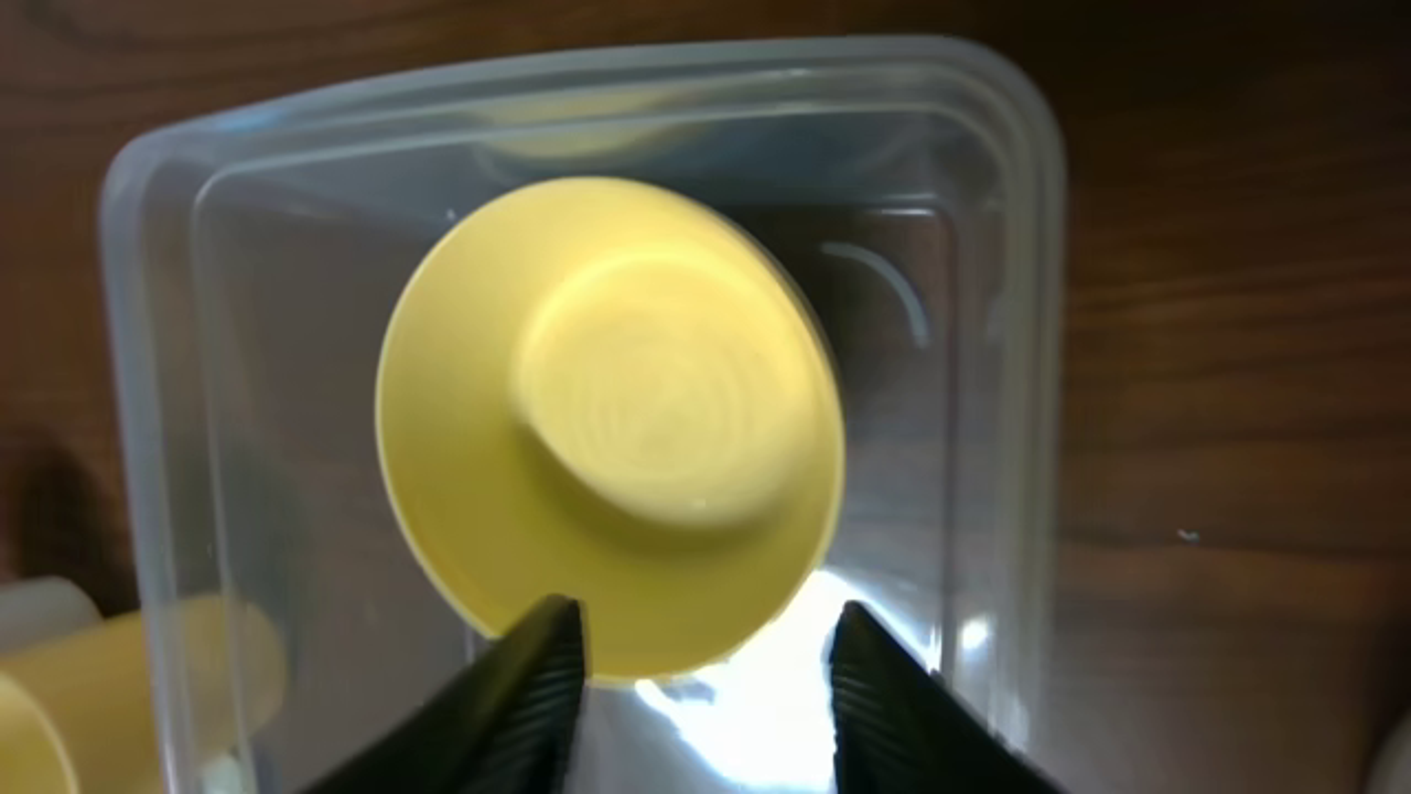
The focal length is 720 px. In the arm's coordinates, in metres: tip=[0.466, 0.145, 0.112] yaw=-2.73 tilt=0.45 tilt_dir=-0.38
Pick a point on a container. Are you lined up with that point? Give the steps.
Container: at (869, 144)
Spot straight below the gripper: (832, 471)
Offset right in the picture ~ 0.009 m
Offset up in the picture ~ 0.090 m
Picture right, in the arm's axes = (cos(yaw), sin(yaw)) = (cos(-2.73), sin(-2.73)) = (-0.916, -0.400)
Picture up, in the arm's axes = (-sin(yaw), cos(yaw)) = (0.400, -0.916)
Move = offset right * picture right + offset up * picture up = 0.009 * (-0.916, -0.400) + 0.090 * (0.400, -0.916) = (0.028, -0.086) m
Goal = tip + move = (0.466, 0.145) + (0.028, -0.086) = (0.494, 0.059) m
Distance to move = sqrt(0.028**2 + (-0.086)**2) = 0.090 m
Lined up (within 0.02 m)? 0.090 >= 0.02, so no
